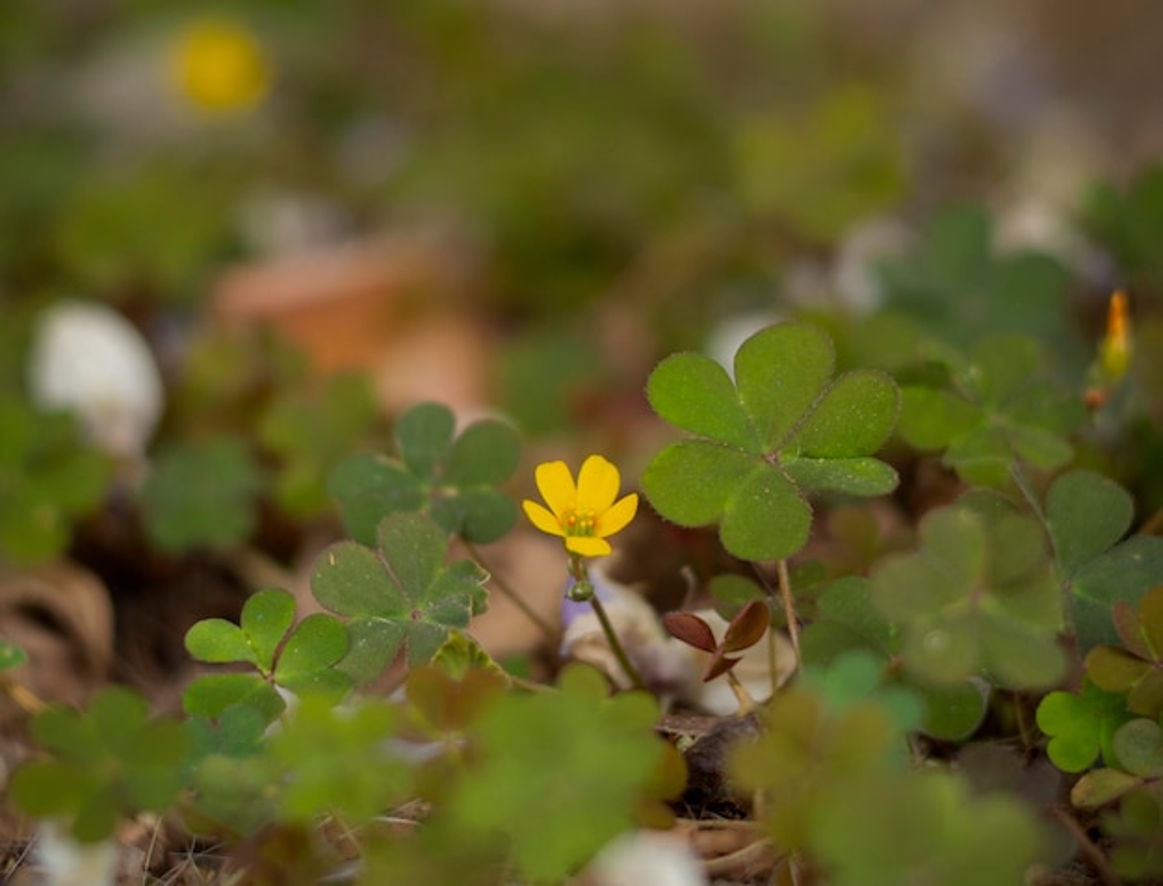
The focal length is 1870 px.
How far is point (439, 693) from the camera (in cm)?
14.4
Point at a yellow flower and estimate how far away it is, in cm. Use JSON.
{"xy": [582, 506], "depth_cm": 15.6}
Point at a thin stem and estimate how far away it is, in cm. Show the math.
Position in the image: (513, 597)
Endpoints: (465, 541), (556, 641)
Size in the image = sqrt((556 - 465)**2 + (641 - 541)**2) = 135 px
Physical size ~ 1.3 cm
Distance = focal length * physical size / size in the image = 1870 * 1.3 / 135 = 18.0 cm
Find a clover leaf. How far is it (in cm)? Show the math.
Position in the image: (768, 439)
Endpoints: (643, 487), (896, 389)
Size in the image = sqrt((896 - 643)**2 + (487 - 389)**2) = 271 px
Physical size ~ 2.3 cm
Distance = focal length * physical size / size in the image = 1870 * 2.3 / 271 = 15.9 cm
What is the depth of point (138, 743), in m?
0.142
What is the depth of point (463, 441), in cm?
17.7
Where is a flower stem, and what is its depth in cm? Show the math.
Position in the image: (604, 623)
Endpoints: (571, 554), (643, 690)
Size in the image = sqrt((643 - 571)**2 + (690 - 554)**2) = 154 px
Physical size ~ 1.3 cm
Distance = focal length * physical size / size in the image = 1870 * 1.3 / 154 = 15.8 cm
